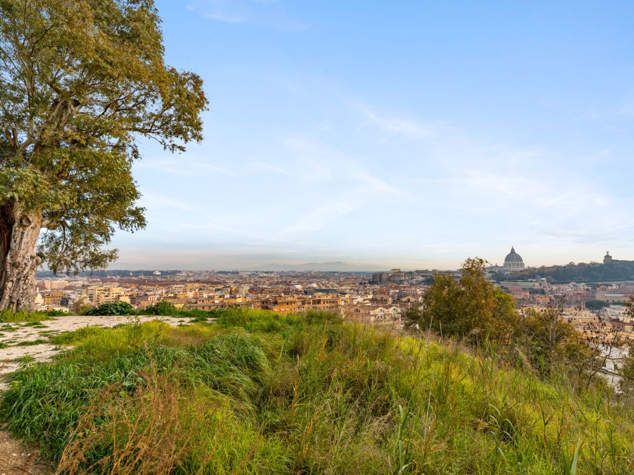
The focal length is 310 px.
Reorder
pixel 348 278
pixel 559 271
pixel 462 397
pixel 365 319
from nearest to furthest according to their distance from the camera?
pixel 462 397 < pixel 365 319 < pixel 559 271 < pixel 348 278

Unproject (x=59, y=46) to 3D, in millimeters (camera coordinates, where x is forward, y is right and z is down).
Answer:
(10561, -8754, -6486)

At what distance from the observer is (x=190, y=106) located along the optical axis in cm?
1293

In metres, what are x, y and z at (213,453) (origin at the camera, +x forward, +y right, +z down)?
(2.22, -0.74, 1.54)

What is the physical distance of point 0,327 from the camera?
833 cm

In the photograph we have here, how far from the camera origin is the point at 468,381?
3822mm

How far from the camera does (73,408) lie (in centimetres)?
291

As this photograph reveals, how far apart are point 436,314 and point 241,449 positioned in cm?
1913

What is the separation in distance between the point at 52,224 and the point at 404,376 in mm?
14992

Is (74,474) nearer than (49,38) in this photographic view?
Yes

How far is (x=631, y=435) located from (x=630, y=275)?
44789 mm

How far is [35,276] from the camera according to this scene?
39.4ft

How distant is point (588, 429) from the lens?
2.76m

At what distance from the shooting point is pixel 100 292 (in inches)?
1695

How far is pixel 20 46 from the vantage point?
34.7ft

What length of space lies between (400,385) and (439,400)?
45cm

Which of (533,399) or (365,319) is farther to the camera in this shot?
(365,319)

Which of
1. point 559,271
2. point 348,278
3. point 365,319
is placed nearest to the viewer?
point 365,319

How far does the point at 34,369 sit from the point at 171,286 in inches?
1262

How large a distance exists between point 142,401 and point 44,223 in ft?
45.5

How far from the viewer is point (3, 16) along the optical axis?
10.2m

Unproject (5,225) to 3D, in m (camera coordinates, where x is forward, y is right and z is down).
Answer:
(11.83, -11.90, -0.45)

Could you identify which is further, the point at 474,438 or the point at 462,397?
the point at 462,397
